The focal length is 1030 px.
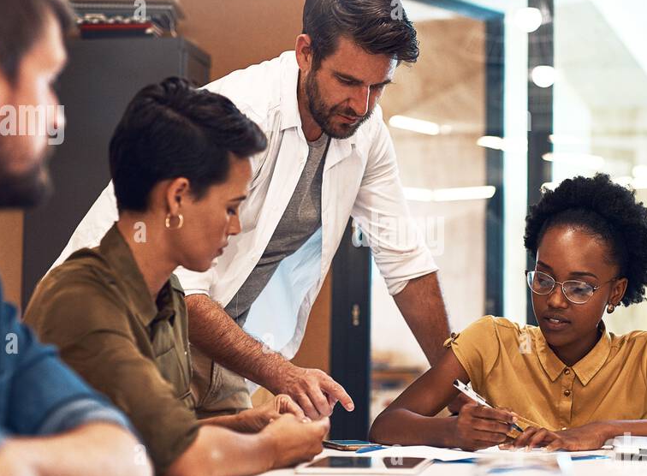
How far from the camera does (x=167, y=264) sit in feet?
5.60

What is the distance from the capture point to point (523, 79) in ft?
13.6

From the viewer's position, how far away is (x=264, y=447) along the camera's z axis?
1588 mm

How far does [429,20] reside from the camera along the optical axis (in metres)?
4.22

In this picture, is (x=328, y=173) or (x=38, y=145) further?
(x=328, y=173)

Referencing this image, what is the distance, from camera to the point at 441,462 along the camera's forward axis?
1.77 meters

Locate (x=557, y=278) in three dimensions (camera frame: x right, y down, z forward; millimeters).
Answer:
(539, 93, 2336)

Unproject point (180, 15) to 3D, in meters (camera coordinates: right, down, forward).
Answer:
(-0.55, -0.86, 4.04)

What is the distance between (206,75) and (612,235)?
6.86ft

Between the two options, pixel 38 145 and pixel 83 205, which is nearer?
pixel 38 145

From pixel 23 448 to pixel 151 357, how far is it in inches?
24.2

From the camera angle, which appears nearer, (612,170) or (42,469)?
(42,469)

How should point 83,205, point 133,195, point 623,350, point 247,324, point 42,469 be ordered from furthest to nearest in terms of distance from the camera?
point 83,205 > point 247,324 > point 623,350 > point 133,195 > point 42,469

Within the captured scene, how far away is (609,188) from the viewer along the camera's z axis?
8.50 ft

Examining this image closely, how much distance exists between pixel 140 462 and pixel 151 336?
0.52m

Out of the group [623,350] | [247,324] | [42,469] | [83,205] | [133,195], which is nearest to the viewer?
[42,469]

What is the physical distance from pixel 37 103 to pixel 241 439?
63cm

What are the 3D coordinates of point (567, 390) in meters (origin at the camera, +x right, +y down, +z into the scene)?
(0.57, 0.36, 2.35)

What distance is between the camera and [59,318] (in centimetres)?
150

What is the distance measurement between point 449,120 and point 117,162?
8.60 ft

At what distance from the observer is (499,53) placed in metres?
4.15

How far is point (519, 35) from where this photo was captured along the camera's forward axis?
13.6 feet

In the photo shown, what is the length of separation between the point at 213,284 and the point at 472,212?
1.81 metres
